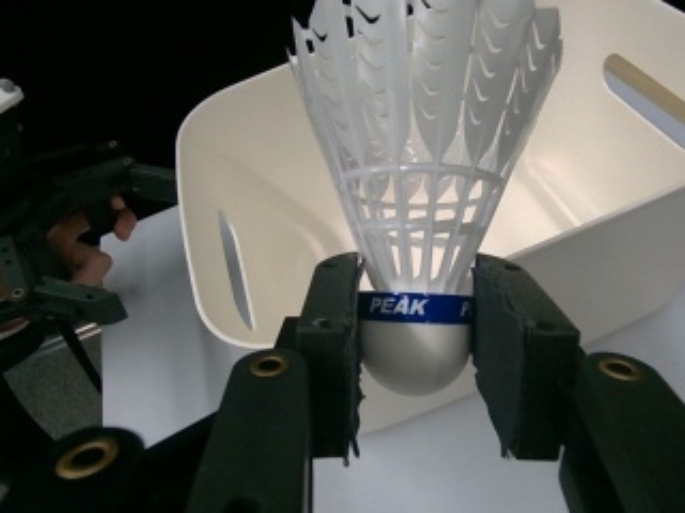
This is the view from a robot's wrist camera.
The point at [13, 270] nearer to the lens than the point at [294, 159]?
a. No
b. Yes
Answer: b. Yes
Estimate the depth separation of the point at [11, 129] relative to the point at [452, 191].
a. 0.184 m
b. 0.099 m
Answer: a. 0.184 m
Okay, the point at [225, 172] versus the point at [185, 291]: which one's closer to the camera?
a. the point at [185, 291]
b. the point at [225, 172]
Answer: b. the point at [225, 172]
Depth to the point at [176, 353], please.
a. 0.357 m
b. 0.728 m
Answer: a. 0.357 m
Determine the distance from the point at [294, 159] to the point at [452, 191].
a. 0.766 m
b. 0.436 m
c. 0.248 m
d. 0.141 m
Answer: c. 0.248 m
